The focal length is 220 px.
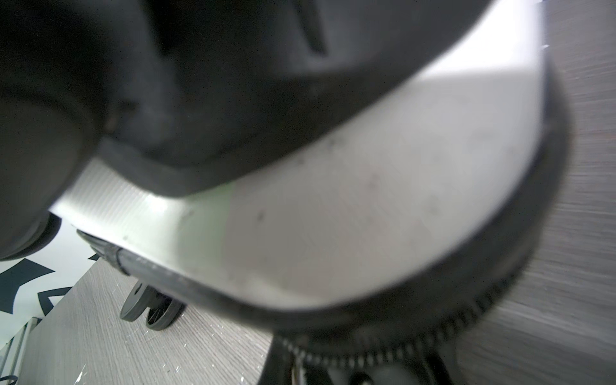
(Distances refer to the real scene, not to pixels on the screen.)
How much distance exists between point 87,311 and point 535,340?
560 millimetres

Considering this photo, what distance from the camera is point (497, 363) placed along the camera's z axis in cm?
10.5

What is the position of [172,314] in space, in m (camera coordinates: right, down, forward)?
(-0.138, 0.127, 0.242)

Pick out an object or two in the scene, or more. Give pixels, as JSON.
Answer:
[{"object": "zipper", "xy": [399, 353]}]

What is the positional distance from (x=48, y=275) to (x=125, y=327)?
1.385 ft

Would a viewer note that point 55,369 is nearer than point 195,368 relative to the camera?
No

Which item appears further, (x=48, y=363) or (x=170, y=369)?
(x=48, y=363)

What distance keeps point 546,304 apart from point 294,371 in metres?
0.137

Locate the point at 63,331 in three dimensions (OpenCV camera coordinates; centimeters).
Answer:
(-40.5, 22.5, 37.5)

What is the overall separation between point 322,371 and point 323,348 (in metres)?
0.011

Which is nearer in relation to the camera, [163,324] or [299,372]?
[299,372]

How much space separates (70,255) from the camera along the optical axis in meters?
0.532

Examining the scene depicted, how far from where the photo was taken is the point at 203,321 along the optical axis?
0.220m

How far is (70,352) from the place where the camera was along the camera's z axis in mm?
318

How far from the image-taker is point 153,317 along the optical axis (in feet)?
0.823

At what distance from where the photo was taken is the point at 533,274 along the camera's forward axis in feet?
0.388

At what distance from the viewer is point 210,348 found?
19.5 cm

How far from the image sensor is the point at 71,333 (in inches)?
13.97
